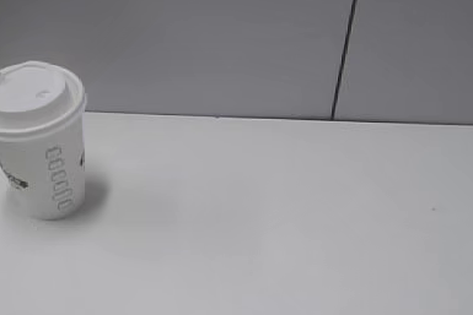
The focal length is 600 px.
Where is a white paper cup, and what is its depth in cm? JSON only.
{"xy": [32, 139], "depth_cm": 44.3}
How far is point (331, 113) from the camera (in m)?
0.62
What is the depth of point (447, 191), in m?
0.57
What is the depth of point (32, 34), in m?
0.56
